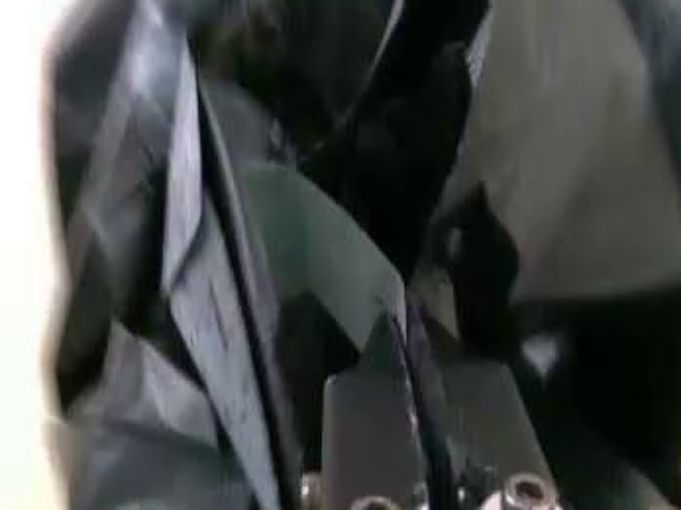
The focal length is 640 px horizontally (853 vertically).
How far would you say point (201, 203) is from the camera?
0.594ft

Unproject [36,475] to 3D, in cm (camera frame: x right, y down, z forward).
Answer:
(-21.6, 11.7, 44.0)

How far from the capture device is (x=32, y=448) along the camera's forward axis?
434 millimetres

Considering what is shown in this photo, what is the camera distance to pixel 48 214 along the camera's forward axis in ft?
1.260

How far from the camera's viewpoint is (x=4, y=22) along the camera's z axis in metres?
0.362

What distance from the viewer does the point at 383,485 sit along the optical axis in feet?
0.308

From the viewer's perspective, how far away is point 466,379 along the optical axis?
0.374 ft

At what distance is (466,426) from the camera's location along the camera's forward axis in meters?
0.103

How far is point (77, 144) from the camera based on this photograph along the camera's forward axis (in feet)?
1.000

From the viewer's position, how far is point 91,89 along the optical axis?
0.299 meters
